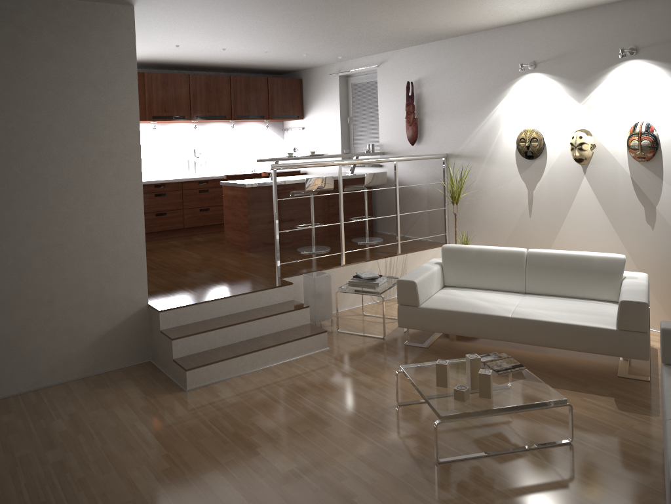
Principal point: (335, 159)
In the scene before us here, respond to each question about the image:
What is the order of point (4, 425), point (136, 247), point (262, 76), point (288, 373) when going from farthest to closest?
point (262, 76) > point (136, 247) > point (288, 373) > point (4, 425)

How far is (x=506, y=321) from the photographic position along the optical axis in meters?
4.17

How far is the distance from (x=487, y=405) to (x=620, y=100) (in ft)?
10.2

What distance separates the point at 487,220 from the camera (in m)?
6.19

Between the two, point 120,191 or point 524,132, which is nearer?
point 120,191

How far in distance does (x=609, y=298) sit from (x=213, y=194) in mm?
5348

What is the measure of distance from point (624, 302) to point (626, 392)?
57 centimetres

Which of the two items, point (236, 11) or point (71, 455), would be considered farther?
point (236, 11)

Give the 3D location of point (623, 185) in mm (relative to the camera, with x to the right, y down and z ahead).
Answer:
(2500, 220, 4981)

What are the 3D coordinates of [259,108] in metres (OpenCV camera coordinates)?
(-1.12, -0.76, 8.51)

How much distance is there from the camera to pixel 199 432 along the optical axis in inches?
134

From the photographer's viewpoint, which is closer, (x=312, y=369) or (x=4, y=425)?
(x=4, y=425)

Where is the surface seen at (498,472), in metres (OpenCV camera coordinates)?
(0.83, 1.57, 2.90)

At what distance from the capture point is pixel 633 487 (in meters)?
2.74

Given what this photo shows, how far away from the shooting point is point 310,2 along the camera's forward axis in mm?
4561

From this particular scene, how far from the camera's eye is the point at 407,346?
15.4 ft

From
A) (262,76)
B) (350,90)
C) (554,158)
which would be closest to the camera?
(554,158)

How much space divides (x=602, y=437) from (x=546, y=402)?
42 centimetres

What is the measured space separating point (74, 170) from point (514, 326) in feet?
11.2

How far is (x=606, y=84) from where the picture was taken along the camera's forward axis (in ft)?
16.6

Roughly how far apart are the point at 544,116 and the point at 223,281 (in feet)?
11.2

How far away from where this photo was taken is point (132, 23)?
177 inches

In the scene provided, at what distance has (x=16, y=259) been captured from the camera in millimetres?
4019
